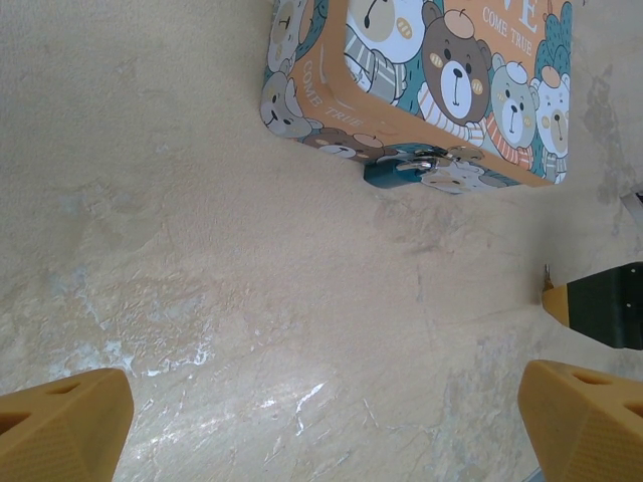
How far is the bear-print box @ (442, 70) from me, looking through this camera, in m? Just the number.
0.173
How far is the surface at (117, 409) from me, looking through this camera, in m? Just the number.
0.089
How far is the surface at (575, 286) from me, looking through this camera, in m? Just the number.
0.314
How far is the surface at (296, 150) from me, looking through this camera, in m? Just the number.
0.215
